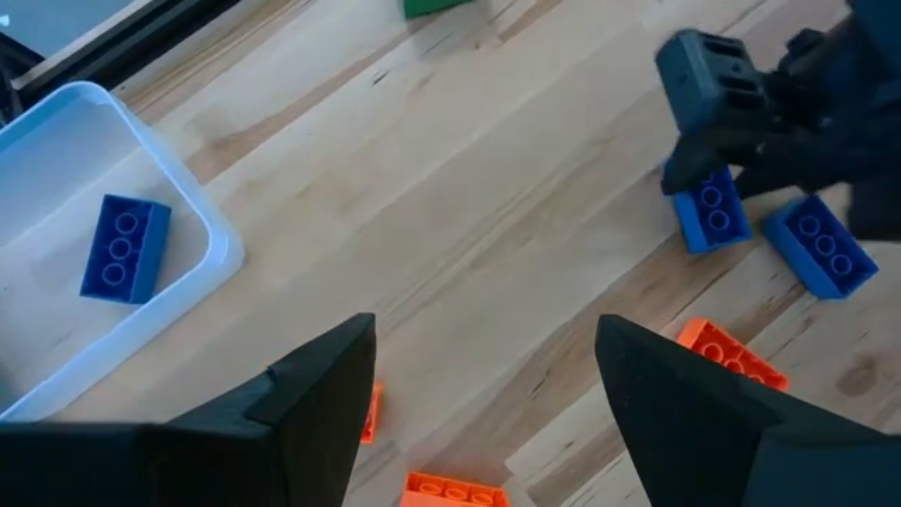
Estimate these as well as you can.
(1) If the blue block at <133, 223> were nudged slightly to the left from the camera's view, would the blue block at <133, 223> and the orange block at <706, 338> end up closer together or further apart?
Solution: Further apart
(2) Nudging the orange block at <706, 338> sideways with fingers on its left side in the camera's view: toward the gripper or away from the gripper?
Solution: Away from the gripper
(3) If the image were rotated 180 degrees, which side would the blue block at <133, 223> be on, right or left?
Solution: Right
